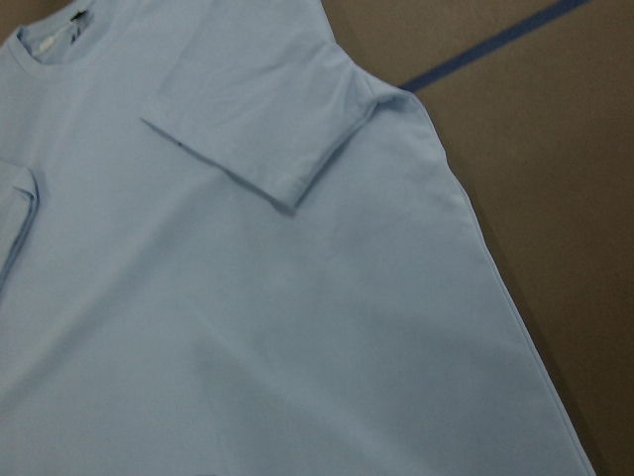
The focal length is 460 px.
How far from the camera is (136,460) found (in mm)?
317

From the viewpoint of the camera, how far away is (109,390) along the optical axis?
33.9cm

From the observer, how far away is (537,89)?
0.892ft

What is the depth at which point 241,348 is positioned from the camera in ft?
1.001

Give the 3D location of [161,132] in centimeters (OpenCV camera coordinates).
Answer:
(-12.9, -8.6, 38.0)

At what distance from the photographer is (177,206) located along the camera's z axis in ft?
1.162

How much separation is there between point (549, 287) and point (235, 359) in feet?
0.645

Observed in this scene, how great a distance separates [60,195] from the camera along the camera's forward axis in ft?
1.343

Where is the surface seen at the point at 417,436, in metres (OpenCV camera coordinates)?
(0.055, 0.111, 0.253)

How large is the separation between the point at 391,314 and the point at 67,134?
0.346m

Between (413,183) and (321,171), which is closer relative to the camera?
(413,183)

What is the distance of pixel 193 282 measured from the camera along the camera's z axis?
1.091 ft

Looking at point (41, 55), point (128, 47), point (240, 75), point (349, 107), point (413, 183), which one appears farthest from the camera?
point (41, 55)

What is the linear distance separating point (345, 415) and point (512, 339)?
104 mm

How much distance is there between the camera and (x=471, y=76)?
0.950 ft

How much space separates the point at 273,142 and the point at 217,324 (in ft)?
0.444

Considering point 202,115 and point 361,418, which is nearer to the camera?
point 361,418

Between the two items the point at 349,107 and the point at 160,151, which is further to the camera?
the point at 160,151

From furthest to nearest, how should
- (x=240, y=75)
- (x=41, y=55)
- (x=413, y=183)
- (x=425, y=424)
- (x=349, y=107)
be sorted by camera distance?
(x=41, y=55)
(x=240, y=75)
(x=349, y=107)
(x=413, y=183)
(x=425, y=424)

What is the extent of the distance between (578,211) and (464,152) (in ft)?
0.236

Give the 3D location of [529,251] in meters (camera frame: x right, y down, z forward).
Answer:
(0.117, 0.008, 0.254)

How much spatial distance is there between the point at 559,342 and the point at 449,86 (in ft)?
0.546

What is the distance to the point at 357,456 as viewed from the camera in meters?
0.261
